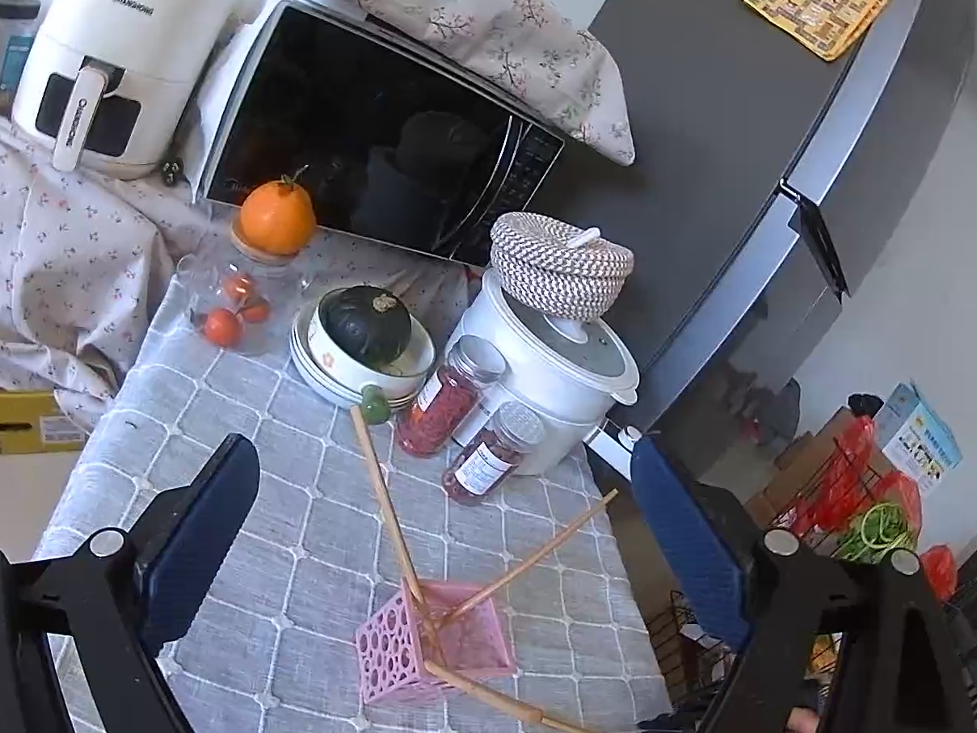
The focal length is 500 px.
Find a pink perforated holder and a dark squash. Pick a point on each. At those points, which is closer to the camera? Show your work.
Pink perforated holder: pixel (477, 650), depth ~ 29.3 cm
Dark squash: pixel (368, 322), depth ~ 55.0 cm
Depths: 29.3 < 55.0
Answer: pink perforated holder
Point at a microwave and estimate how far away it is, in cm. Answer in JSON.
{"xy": [405, 150], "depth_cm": 60.6}
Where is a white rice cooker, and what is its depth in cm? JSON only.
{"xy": [570, 369], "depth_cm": 51.8}
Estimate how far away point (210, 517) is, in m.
0.08
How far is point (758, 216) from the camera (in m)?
0.63
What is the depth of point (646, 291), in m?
0.77
